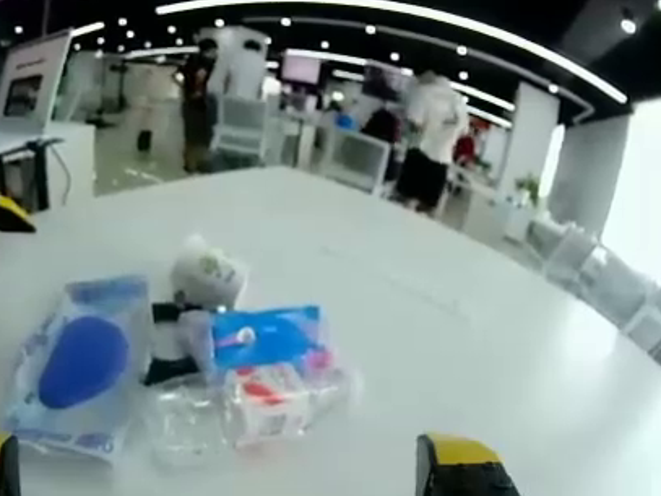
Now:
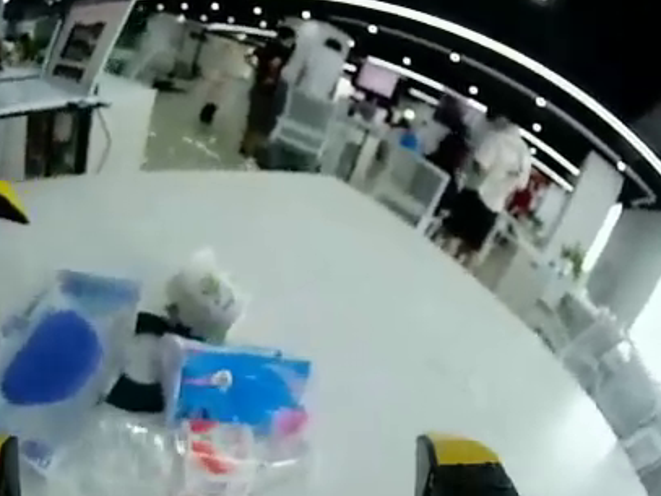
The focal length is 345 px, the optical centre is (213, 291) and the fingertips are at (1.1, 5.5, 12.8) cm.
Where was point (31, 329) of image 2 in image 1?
[53, 340]
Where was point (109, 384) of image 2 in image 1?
[144, 367]
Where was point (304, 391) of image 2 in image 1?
[319, 332]
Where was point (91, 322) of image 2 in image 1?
[110, 320]
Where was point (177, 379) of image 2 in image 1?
[209, 342]
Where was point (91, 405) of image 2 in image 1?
[134, 387]
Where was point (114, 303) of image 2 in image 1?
[126, 299]
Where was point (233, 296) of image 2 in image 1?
[232, 269]
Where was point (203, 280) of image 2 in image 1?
[202, 260]
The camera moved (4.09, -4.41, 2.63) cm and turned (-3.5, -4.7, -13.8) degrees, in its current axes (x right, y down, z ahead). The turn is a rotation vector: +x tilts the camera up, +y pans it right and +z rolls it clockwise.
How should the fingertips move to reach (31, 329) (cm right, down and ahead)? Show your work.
Match in image 1: (53, 340)
Lens distortion: too large to triangulate
Depth by eye ≈ 30.2 cm
Right of the camera ≈ -17.7 cm
Down from the camera ≈ 3.7 cm
From the fingertips = (right, down, depth) − fingertips = (-17.7, 3.7, 30.2) − (1.1, 5.5, 12.8) = (-18.8, -1.8, 17.4) cm
Would the fingertips close on that exact spot? no
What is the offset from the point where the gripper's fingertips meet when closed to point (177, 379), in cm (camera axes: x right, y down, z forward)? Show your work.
Match in image 1: (209, 342)
Lens distortion: small
Without the rotation = (209, 342) rotated by (3.5, 4.7, 13.8) degrees = (228, 322)
Disparity in y = 322 − 379 = -57 px
Pixels from centre = 322 − 291 = 31 px
Depth = (focal length × move down − pixels from centre × move ahead) ÷ disparity = (345 × (-4.41) − 31 × 2.63) ÷ (-57) = (-1521.45 − 81.53) ÷ (-57) = -1602.98 ÷ (-57) = 28.1 cm
Right of the camera ≈ -2.9 cm
Down from the camera ≈ 7.4 cm
From the fingertips = (right, down, depth) − fingertips = (-2.9, 7.4, 28.1) − (1.1, 5.5, 12.8) = (-4.0, 1.9, 15.3) cm
Would the fingertips close on that exact spot? no
